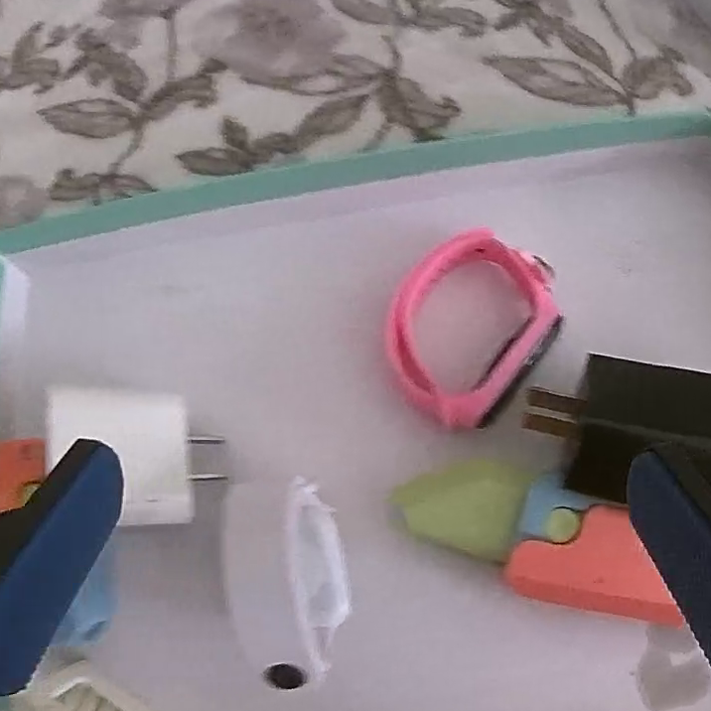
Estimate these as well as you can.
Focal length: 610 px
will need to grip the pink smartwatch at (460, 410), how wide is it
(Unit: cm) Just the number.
5.0
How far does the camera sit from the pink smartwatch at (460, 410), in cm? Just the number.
17.2
